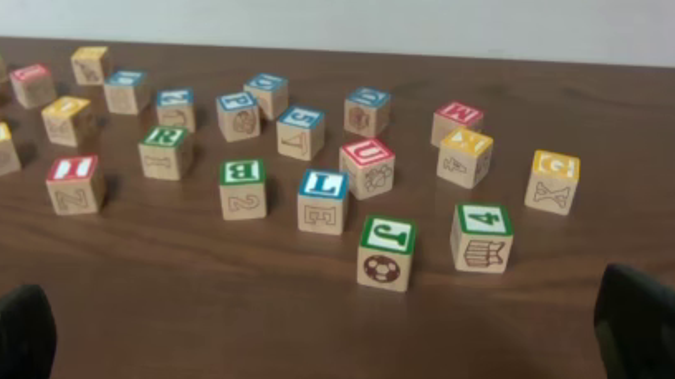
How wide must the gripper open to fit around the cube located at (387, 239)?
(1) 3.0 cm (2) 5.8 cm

1

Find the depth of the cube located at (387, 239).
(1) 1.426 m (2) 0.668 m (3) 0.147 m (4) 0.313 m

4

